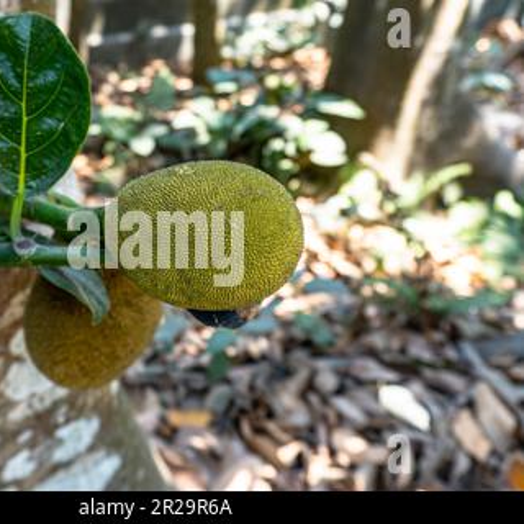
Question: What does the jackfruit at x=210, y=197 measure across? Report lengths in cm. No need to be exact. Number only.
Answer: 10

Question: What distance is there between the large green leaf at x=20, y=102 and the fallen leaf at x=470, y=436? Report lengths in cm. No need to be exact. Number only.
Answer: 111

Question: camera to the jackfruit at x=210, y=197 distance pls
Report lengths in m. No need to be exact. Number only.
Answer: 0.70

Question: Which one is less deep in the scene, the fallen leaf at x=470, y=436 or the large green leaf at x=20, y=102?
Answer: large green leaf

